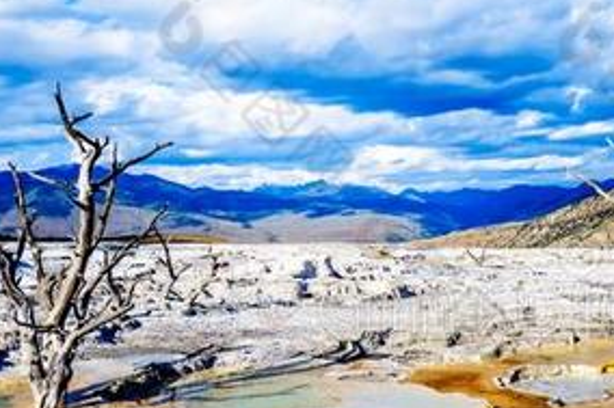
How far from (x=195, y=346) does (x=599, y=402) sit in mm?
7969

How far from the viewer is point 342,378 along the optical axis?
48.7 feet

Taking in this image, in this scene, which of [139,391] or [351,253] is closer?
[139,391]

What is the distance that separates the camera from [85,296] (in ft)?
44.5

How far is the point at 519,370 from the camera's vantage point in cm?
1506

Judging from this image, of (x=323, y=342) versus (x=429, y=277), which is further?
(x=429, y=277)

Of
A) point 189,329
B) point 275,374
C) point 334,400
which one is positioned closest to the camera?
point 334,400

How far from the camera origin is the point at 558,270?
116 feet

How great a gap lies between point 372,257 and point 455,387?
22.4 m

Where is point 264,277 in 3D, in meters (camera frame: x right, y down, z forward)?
(-1.15, 2.08, 27.10)

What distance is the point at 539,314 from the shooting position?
21.8 m

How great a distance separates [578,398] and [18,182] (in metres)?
8.42

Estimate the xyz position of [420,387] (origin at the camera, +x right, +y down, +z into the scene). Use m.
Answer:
(1.69, 2.75, 14.04)

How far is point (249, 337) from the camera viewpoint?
18742 mm

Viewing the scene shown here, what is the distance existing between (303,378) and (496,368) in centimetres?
330

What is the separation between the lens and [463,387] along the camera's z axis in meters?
14.0

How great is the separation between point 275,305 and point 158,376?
27.7ft

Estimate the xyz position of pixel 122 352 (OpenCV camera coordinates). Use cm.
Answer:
(-325, 268, 1746)

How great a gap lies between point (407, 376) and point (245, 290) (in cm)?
1063

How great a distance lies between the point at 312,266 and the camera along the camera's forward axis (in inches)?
1148

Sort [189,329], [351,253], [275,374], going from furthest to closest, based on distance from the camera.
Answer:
[351,253]
[189,329]
[275,374]

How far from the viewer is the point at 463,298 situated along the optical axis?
82.8ft

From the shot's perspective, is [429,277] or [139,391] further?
[429,277]
